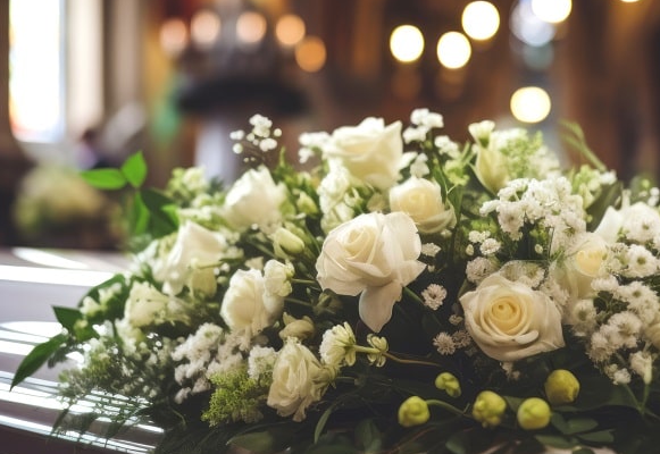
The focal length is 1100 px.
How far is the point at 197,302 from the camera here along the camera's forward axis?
1495 mm

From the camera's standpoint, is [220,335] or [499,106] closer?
[220,335]

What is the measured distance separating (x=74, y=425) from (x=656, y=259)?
2.63ft

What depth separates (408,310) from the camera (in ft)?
4.27

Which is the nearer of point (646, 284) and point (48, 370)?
point (646, 284)

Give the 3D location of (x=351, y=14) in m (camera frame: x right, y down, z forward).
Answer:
(0.26, -2.57, 13.27)

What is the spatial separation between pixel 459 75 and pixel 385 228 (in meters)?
15.5

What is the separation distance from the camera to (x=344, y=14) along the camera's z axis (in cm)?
1330

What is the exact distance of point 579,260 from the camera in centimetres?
123

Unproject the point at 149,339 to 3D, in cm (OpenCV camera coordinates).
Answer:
(-24, 15, 150)

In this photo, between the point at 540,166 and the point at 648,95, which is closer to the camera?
the point at 540,166

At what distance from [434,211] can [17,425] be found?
2.45 ft

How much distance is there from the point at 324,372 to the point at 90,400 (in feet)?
1.56

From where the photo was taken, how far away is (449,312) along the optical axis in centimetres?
131

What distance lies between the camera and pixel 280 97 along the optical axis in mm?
8870

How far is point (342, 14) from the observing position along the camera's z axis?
1330cm

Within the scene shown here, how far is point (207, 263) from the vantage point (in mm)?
1474

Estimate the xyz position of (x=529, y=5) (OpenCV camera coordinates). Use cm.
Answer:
(336, -373, 1834)

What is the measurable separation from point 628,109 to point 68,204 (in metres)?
11.2

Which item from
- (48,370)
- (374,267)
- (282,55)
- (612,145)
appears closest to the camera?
(374,267)

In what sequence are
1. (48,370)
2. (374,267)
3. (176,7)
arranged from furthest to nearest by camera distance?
(176,7) → (48,370) → (374,267)

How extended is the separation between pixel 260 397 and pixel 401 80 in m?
15.1

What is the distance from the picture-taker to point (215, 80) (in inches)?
351
